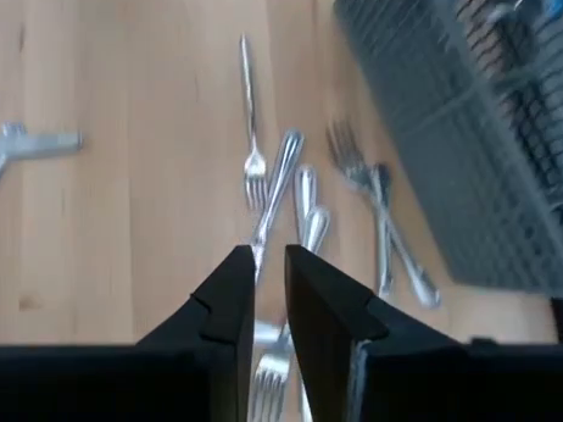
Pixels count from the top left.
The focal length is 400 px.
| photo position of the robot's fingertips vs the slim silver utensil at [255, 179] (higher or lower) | lower |
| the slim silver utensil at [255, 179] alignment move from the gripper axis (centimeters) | right: 1.0; down: 5.5 |
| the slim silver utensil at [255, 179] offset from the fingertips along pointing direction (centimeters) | 25.1 |
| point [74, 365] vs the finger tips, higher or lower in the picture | lower |
